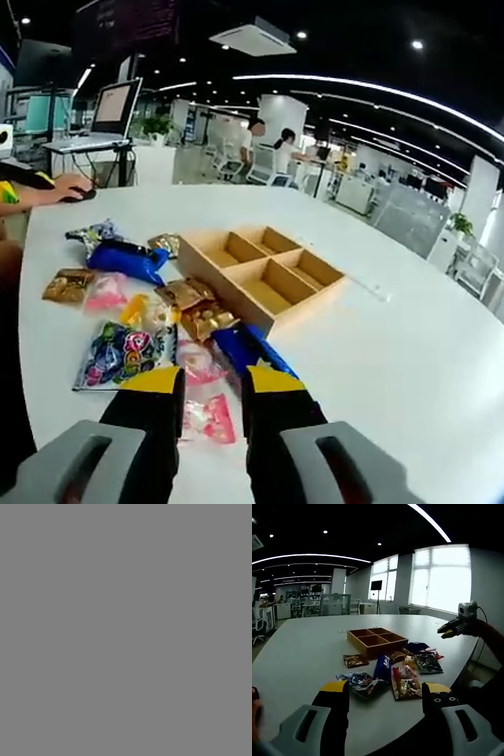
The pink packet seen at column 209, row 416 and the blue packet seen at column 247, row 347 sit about 8 centimetres from each other.
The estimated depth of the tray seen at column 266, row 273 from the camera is 38 centimetres.
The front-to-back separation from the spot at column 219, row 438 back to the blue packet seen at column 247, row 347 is 8 centimetres.
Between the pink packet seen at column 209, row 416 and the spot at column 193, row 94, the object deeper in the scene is the spot at column 193, row 94.
